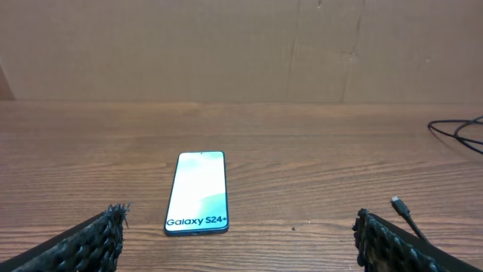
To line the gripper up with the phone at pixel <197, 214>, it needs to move 54mm left.
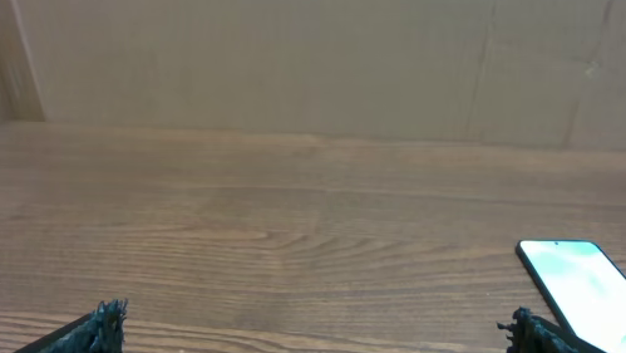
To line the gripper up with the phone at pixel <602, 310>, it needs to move 218mm right.
